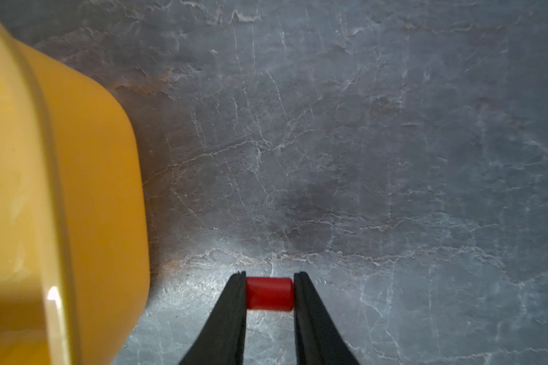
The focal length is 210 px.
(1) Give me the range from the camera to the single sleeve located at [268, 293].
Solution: 3.3 inches
